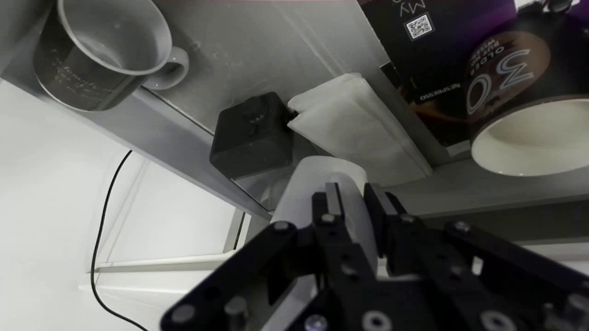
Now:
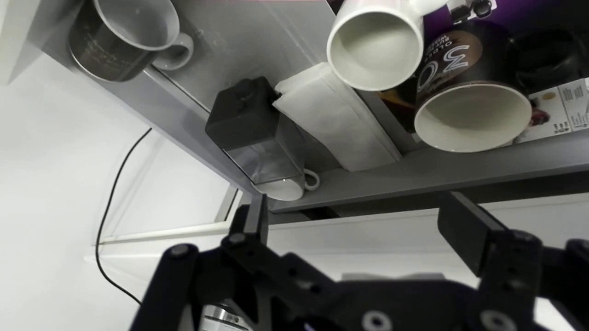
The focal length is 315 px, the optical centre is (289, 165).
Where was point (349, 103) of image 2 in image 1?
[379, 119]
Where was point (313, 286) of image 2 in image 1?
on the gripper
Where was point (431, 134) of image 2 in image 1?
[493, 159]
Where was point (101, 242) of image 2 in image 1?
[96, 269]
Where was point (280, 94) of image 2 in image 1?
[295, 112]
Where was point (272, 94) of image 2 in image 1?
[285, 112]
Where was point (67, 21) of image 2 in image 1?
[30, 39]
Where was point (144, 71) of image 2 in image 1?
[130, 92]
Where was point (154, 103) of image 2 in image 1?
[145, 128]
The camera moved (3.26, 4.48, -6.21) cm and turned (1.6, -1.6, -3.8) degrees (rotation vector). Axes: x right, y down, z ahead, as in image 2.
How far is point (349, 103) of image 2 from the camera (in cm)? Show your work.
In image 1: (379, 119)
Lens distortion: small
Without the rotation = (379, 119) rotated by (-1.6, 1.6, 3.8) degrees = (391, 134)
Disparity in x = 391 - 349 = 42 px
Pixels from centre = 391 - 289 = 102 px
Depth = (focal length * move right - pixels from centre * move ahead) / disparity = (315 * 3.26 - 102 * (-6.21)) / 42 = (1026.9 - (-633.42)) / 42 = 1660.32 / 42 = 39.5 cm
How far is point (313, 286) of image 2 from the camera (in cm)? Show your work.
In image 1: it moves with the camera, so can't triangulate
Depth by eye ~ 8.6 cm
